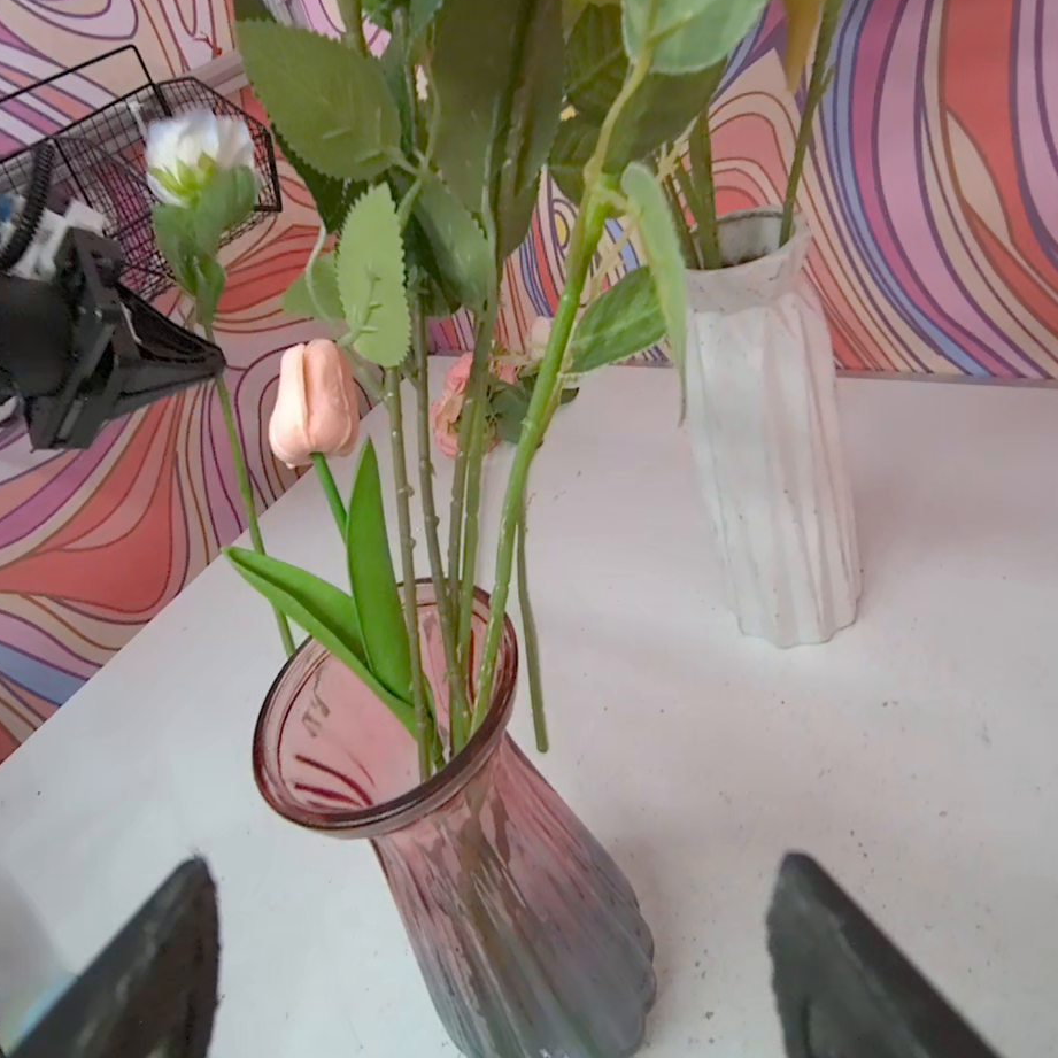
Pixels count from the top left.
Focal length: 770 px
<question>Project the centers of the vase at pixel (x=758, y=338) and the pink flower at pixel (x=314, y=410) onto the image's horizontal axis. Which end of the resulting interval, left or right, comes from the vase?
Options: left | right</question>
<answer>right</answer>
<question>If a sheet were pulled sideways across the picture so it covered the vase before the pink flower at pixel (x=314, y=410), which side would it come from, right or left?
Options: left | right</question>
<answer>right</answer>
